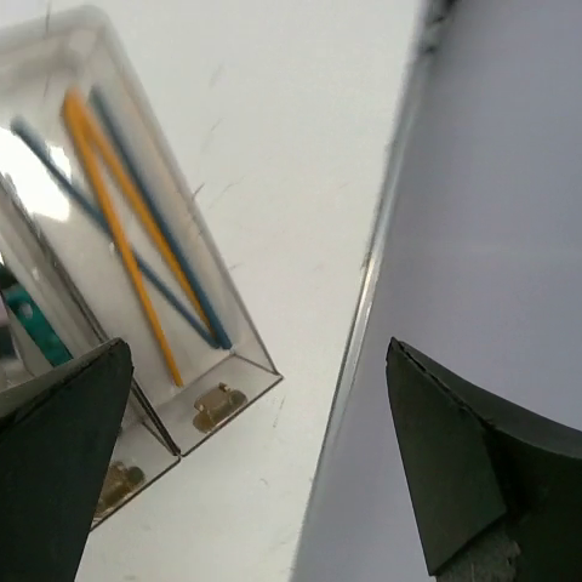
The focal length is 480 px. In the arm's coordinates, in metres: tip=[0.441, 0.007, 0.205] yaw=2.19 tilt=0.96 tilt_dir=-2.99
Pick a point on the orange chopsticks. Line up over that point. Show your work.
Orange chopsticks: at (120, 230)
Going straight down, the gripper lands at: (113, 305)
Error right in the image ≈ 0.004 m
Error up in the image ≈ 0.049 m
Image right, in the arm's axes = (cos(yaw), sin(yaw)) = (cos(2.19), sin(2.19)) = (-0.580, 0.814)
Image up, in the arm's axes = (-sin(yaw), cos(yaw)) = (-0.814, -0.580)
Move = error right × image right + error up × image up = 0.004 × (-0.580, 0.814) + 0.049 × (-0.814, -0.580) = (-0.042, -0.025) m
Goal = tip + move = (0.441, 0.007) + (-0.042, -0.025) = (0.399, -0.018) m
Distance to move = √((-0.042)² + (-0.025)²) = 0.049 m
Already lined up (within 0.02 m)? 0.049 ≥ 0.02, so no
